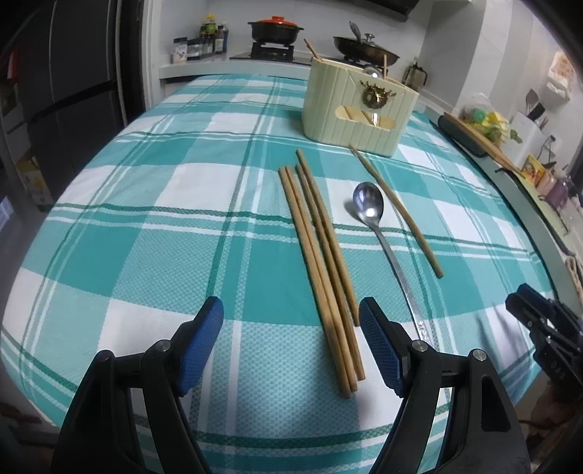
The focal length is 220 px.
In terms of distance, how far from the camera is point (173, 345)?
0.07 m

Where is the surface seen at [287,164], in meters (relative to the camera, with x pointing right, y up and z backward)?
(-0.003, 0.092, -0.258)

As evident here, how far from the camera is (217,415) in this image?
93 mm

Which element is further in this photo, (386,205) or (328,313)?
(386,205)

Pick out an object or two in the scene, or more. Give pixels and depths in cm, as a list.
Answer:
- spoon (379, 233): 20.4 cm

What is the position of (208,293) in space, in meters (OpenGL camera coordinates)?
(-0.056, -0.035, -0.144)

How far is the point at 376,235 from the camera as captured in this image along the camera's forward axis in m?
0.20

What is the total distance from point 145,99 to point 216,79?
0.28 metres

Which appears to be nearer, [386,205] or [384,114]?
[386,205]

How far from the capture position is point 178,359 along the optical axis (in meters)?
0.06

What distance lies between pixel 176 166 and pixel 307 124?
0.657ft

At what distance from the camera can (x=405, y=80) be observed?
3.058ft

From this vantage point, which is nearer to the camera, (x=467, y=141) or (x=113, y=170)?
(x=113, y=170)

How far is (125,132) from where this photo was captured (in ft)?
0.92

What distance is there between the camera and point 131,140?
0.26 m

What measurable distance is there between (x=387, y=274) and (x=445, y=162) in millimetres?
397

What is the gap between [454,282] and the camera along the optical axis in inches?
7.16

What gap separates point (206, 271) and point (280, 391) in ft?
0.32
